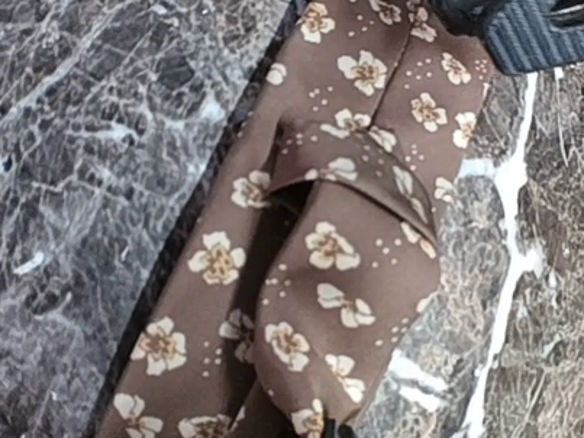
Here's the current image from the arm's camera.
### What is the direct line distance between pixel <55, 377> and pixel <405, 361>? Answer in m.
0.082 meters.

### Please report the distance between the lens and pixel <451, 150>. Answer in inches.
5.0 inches.

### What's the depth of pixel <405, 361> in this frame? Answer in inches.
4.8 inches.

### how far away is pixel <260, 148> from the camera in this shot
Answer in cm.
10.4 centimeters.

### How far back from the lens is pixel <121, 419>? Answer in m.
0.087 meters.

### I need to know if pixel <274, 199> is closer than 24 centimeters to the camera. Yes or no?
Yes.

